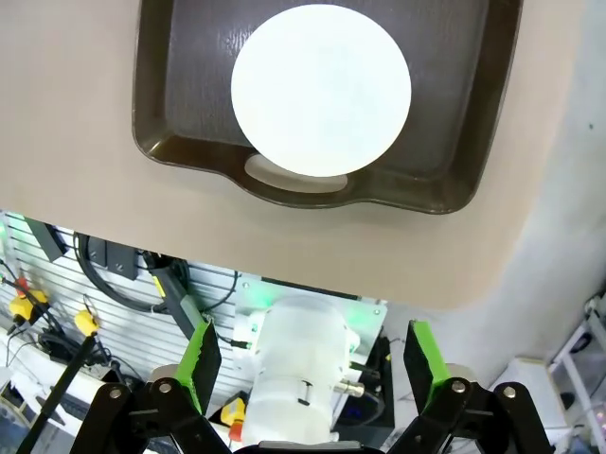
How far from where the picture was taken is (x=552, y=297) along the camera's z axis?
4.367 ft

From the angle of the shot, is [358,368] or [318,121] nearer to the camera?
[318,121]

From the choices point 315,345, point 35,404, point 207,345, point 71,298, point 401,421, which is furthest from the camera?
point 401,421

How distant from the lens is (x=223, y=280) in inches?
21.42

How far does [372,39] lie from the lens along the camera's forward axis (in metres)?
0.177

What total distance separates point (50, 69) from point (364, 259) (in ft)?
1.267

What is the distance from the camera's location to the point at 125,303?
23.58 inches

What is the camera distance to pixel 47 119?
0.289m

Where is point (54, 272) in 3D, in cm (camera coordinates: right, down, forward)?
(-54.8, 8.3, 61.1)

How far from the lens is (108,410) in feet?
0.250

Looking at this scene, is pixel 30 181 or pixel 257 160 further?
pixel 30 181

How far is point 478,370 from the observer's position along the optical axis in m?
1.605

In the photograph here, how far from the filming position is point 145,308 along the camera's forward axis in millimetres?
599

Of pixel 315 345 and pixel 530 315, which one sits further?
pixel 530 315

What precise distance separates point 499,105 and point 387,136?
0.095 metres

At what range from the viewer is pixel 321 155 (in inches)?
8.59

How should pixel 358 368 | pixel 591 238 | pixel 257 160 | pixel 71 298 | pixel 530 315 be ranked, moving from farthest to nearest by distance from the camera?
pixel 530 315 → pixel 591 238 → pixel 71 298 → pixel 358 368 → pixel 257 160

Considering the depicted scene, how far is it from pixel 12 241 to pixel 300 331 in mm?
691

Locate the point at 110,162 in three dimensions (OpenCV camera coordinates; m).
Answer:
(-0.197, -0.074, 0.306)

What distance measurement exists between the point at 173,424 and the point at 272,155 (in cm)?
17.9

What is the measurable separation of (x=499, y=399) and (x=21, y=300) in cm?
89.8

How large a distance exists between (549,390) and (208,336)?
200.1 cm

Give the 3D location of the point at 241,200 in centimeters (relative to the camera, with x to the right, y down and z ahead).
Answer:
(-5.6, -3.2, 30.8)
